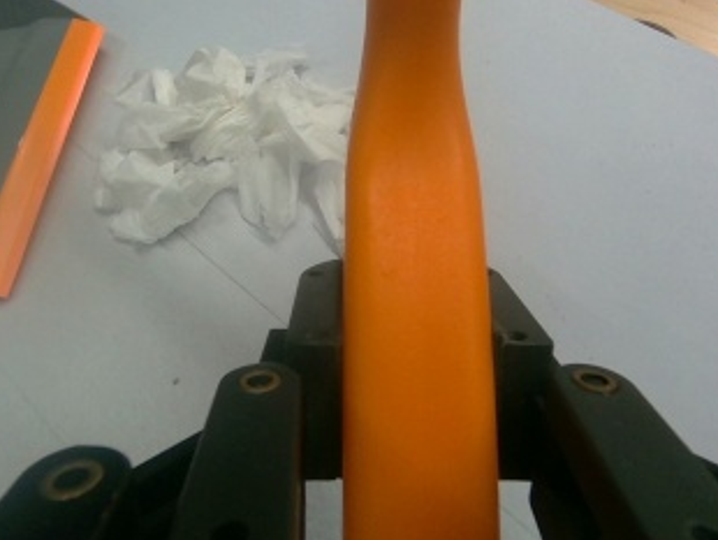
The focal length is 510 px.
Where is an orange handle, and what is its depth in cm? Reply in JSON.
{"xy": [418, 399], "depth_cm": 7.3}
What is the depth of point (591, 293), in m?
0.226
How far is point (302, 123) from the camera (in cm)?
22.7
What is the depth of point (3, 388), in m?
0.202
